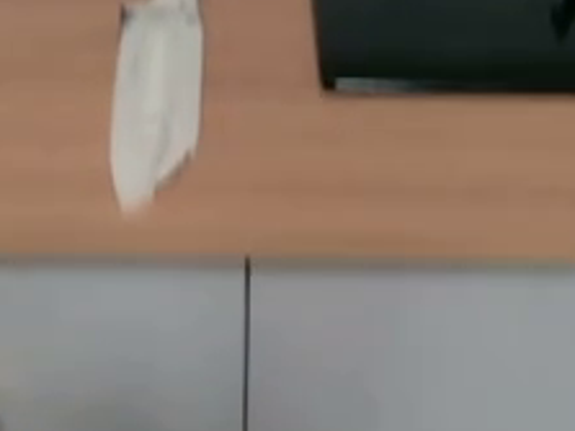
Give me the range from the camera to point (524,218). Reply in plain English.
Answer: Roughly 377 mm from the viewpoint.
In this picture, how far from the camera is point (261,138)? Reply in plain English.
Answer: Roughly 395 mm from the viewpoint.
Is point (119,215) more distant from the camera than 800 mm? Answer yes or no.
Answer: no
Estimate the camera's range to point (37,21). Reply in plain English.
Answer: It's roughly 448 mm from the lens.
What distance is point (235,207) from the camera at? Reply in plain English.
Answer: The camera is 368 mm from point (235,207).
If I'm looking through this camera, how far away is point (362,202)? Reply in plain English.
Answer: Close to 374 mm.
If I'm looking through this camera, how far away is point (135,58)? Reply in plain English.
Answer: I'd say 412 mm.
